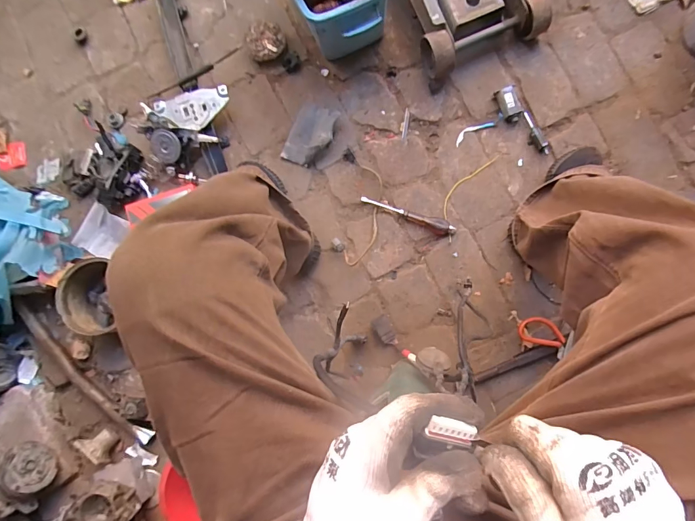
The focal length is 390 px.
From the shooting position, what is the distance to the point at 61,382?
2.944ft

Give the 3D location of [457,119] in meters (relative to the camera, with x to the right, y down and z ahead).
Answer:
(0.242, -0.308, 0.840)

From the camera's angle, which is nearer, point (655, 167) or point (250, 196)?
point (250, 196)

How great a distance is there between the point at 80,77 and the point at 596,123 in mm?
1175

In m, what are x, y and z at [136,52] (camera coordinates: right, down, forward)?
(-0.490, -0.487, 0.957)

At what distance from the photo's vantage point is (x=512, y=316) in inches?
31.47

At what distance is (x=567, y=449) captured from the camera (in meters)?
0.21

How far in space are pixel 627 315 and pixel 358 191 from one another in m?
0.58

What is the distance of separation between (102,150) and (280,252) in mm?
621

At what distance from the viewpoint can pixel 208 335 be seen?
374mm

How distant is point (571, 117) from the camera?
0.80 m

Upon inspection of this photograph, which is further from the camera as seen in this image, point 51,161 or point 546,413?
point 51,161

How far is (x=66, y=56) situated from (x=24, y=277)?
1.762 feet

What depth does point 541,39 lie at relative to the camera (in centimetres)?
82.0

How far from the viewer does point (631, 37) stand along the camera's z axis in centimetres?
79.2

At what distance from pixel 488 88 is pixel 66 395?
3.692 feet

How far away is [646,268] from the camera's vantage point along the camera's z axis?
39.3 cm

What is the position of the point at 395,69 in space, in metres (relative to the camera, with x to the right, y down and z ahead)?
(0.109, -0.425, 0.869)

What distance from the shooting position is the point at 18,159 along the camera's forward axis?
0.98 m

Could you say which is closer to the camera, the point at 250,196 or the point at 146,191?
the point at 250,196

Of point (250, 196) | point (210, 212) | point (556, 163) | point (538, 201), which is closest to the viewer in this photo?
point (210, 212)

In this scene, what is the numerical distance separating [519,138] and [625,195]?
0.34 m

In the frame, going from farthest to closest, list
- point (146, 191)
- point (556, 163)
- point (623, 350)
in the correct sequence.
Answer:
1. point (146, 191)
2. point (556, 163)
3. point (623, 350)
